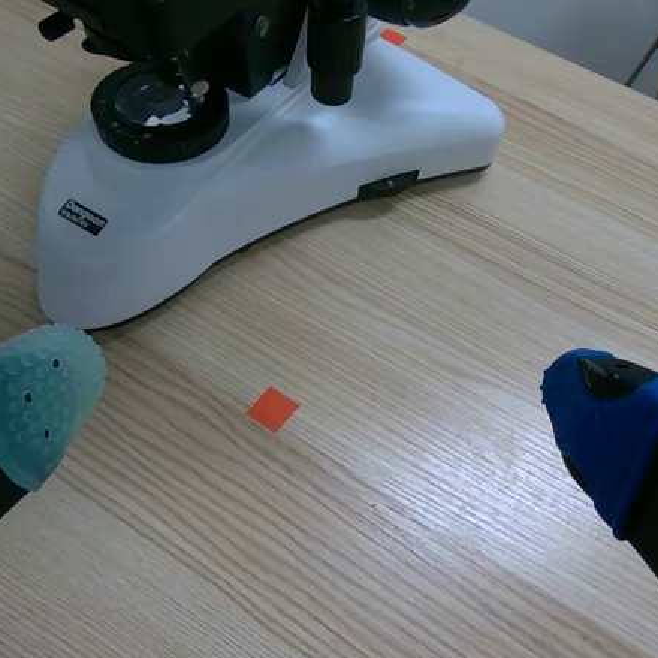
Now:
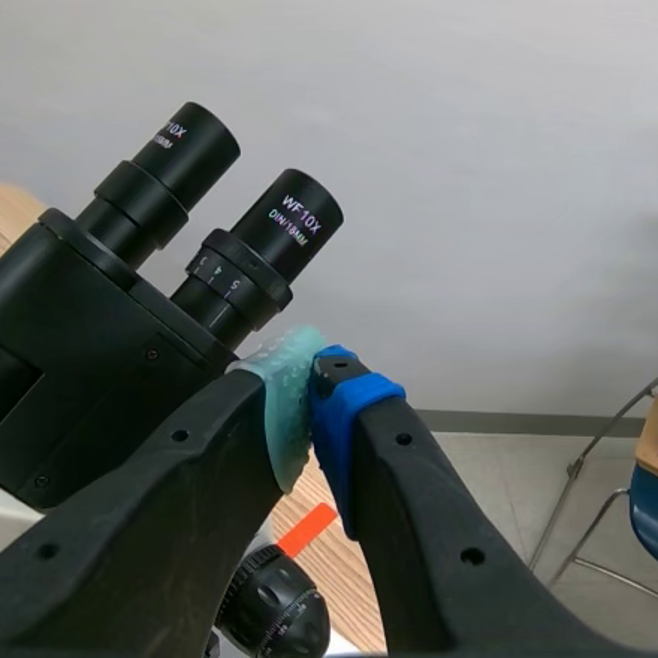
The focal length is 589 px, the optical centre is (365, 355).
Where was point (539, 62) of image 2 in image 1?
out of view
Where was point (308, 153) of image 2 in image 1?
out of view
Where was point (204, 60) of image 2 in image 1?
out of view
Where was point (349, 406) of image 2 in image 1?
on the gripper
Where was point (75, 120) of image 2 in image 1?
out of view
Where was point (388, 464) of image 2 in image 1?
on the gripper
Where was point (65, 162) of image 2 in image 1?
out of view
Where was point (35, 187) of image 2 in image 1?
out of view
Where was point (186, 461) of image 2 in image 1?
on the gripper
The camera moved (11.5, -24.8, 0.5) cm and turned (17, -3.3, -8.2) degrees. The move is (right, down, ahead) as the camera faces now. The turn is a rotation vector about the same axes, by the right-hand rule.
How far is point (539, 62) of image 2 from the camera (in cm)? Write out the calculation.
Same point in image 1: out of view, so can't triangulate
Depth: about 92.7 cm
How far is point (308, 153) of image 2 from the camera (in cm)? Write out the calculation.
Same point in image 1: out of view, so can't triangulate
Depth: about 102.6 cm
